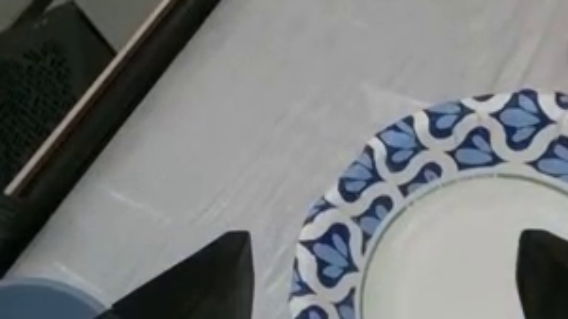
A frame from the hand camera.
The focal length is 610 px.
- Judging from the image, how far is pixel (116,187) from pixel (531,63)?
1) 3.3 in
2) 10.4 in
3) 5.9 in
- 2
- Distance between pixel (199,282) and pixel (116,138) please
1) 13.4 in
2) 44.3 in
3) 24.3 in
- 1
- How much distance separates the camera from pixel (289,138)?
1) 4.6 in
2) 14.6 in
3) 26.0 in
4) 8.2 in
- 2
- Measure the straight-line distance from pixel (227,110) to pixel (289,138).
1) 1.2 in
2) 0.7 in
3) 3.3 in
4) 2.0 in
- 4
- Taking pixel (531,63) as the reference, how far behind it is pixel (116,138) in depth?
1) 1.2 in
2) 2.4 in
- 2
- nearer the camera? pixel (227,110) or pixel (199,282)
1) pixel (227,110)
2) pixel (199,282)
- 2
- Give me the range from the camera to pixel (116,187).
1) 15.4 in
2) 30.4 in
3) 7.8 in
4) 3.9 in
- 1
